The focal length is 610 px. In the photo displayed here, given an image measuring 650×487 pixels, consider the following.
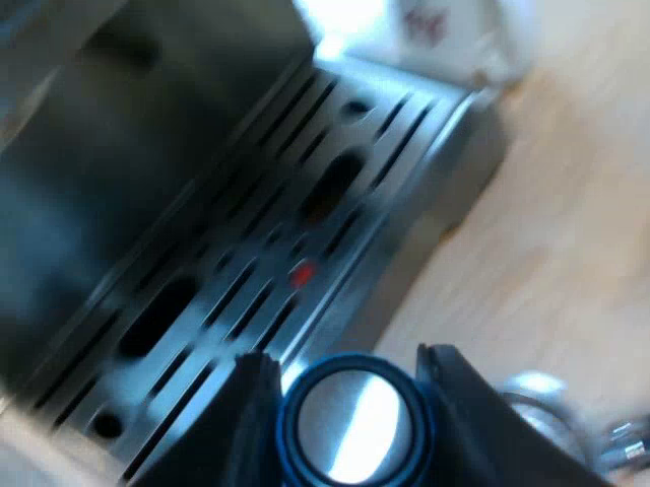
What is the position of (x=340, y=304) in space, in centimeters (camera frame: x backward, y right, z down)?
(-29.4, 0.4, 2.2)

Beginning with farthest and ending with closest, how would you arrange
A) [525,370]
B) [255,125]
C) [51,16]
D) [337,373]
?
[255,125] → [525,370] → [51,16] → [337,373]

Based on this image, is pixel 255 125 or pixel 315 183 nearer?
pixel 315 183

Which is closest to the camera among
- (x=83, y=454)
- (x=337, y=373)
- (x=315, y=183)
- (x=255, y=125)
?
(x=337, y=373)

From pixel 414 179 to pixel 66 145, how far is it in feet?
0.55

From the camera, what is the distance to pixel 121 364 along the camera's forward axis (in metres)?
0.30

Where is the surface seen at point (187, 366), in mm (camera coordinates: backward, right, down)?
(-290, -69, 51)

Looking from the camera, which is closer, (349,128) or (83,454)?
(83,454)

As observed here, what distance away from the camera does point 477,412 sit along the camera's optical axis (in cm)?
8.9

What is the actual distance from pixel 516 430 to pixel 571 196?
0.30 meters

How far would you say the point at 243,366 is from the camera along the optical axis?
108 millimetres

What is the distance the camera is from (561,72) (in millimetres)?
414

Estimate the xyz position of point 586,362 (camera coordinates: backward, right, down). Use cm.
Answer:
(-30.7, 12.5, 5.2)

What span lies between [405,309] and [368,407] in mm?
246

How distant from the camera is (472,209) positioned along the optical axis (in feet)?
1.21

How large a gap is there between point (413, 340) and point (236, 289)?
100mm

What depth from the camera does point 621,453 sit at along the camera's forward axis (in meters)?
0.25

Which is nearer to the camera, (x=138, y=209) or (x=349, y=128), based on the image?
(x=138, y=209)

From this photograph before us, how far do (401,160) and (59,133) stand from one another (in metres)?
0.17

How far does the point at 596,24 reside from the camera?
430mm

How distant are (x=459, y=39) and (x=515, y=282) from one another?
0.17 metres

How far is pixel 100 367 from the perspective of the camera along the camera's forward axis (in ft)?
0.99

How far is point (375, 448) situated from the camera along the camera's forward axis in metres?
0.10
